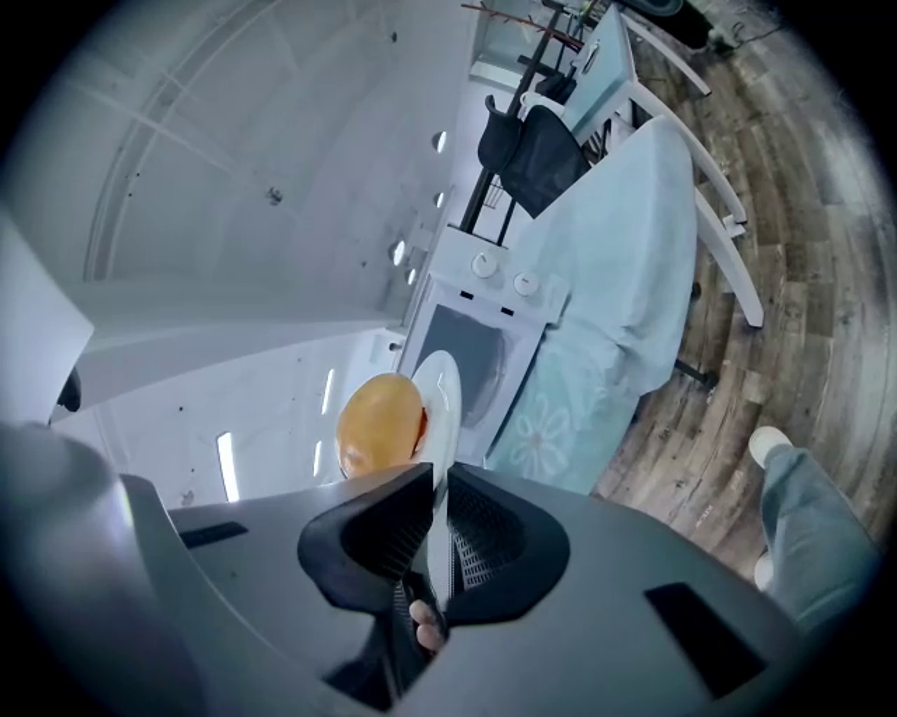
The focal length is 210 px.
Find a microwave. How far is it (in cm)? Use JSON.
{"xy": [487, 307], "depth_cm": 37.4}
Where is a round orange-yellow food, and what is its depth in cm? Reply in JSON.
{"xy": [379, 429], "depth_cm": 14.4}
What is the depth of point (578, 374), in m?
0.279
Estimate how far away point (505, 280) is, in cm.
32.9
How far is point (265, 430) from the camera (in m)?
2.947
